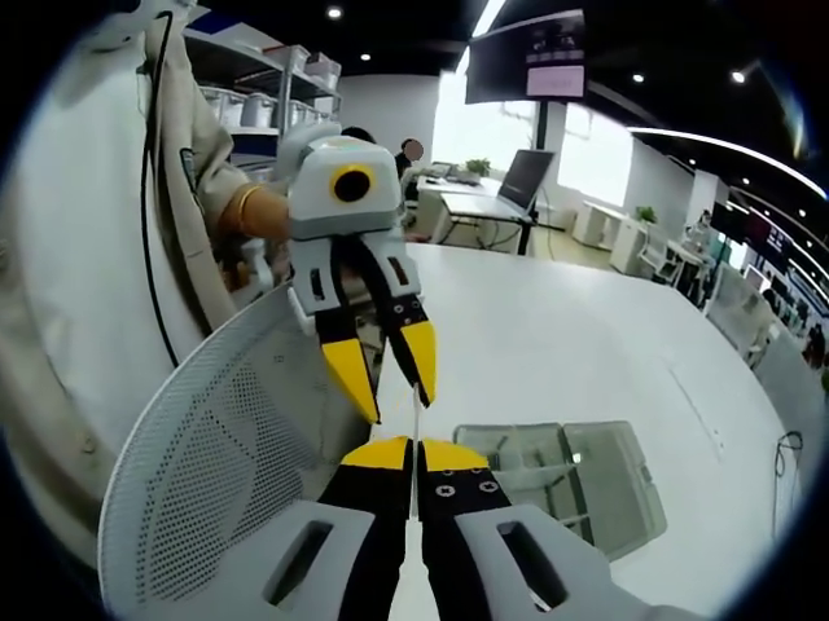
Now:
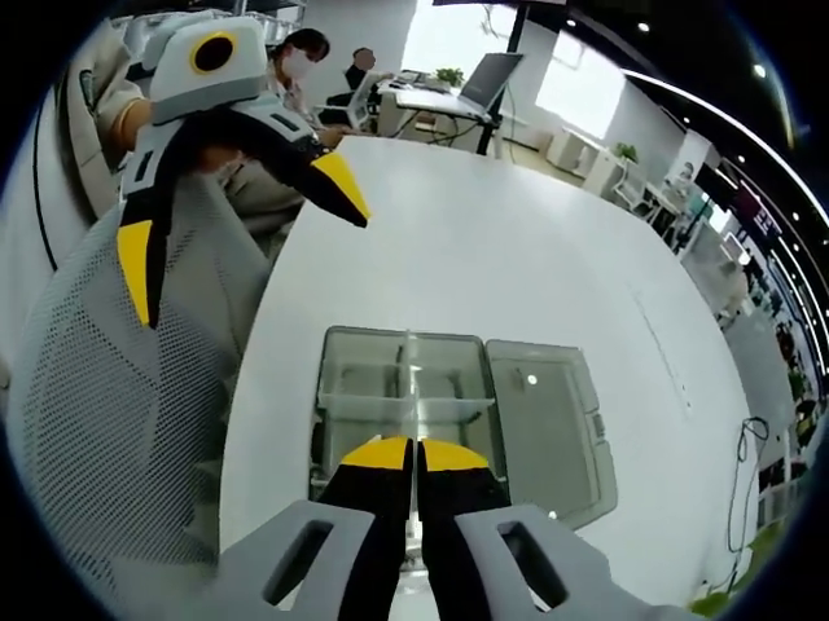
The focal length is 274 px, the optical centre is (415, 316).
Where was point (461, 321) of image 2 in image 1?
[538, 412]
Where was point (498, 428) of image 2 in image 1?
[579, 489]
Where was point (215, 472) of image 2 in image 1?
hidden
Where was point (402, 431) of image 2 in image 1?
hidden
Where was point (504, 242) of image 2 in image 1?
[559, 341]
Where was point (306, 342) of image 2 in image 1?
[421, 436]
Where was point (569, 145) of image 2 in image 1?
[592, 219]
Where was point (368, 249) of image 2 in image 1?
[456, 357]
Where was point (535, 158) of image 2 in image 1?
[562, 238]
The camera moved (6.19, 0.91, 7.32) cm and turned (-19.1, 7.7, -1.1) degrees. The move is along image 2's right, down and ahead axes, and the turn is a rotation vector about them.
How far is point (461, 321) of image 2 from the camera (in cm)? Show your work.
Match in image 1: (538, 412)
Lens distortion: too large to triangulate
Estimated depth ≈ 27.3 cm
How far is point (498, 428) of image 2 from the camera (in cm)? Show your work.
Match in image 1: (579, 489)
Lens distortion: too large to triangulate
Estimated depth ≈ 16.6 cm
